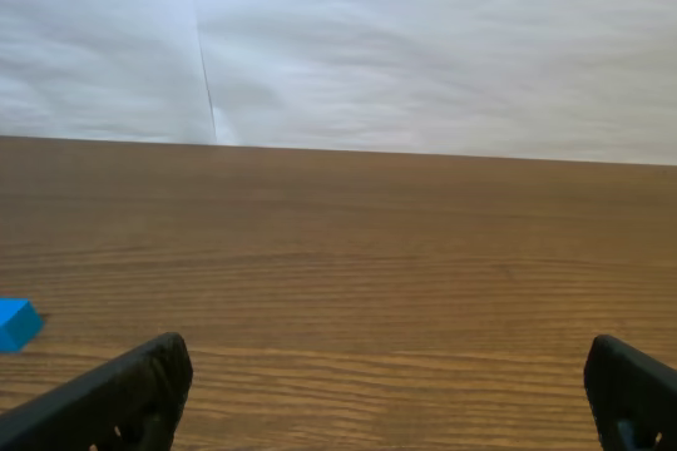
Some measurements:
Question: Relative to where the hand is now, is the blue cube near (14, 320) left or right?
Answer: Easy: left.

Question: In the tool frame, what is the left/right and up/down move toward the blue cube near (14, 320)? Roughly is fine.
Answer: It's 11 in left and 5 in down.

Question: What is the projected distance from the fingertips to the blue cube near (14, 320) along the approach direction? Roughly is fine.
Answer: 6 in more.

